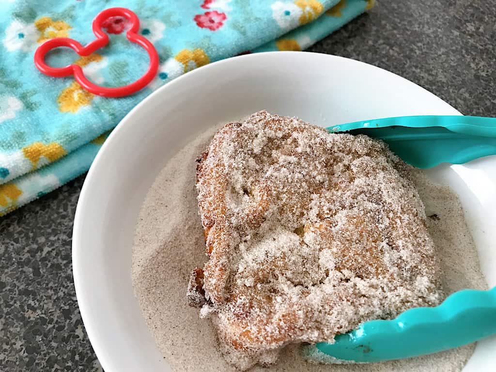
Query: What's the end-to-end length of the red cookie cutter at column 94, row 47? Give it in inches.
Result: Around 2.9 in.
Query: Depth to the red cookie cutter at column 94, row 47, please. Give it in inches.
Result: Around 16.1 in.
